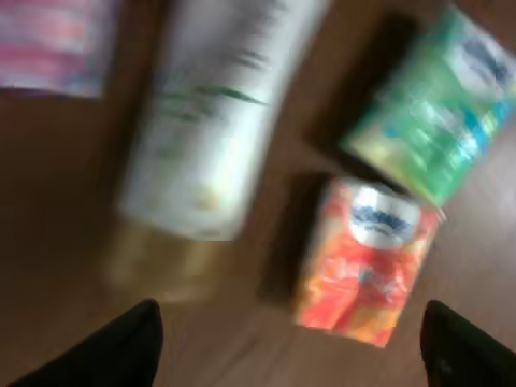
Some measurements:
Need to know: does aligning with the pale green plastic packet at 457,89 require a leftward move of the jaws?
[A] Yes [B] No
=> B
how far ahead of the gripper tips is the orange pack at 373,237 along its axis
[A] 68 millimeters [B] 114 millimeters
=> A
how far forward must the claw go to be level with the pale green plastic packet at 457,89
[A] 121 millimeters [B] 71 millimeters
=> B
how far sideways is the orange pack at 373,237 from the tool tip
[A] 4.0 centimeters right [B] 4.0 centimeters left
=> A
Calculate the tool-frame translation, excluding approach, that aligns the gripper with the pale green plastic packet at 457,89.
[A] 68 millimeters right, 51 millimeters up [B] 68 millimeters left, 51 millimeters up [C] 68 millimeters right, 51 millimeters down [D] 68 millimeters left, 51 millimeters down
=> A
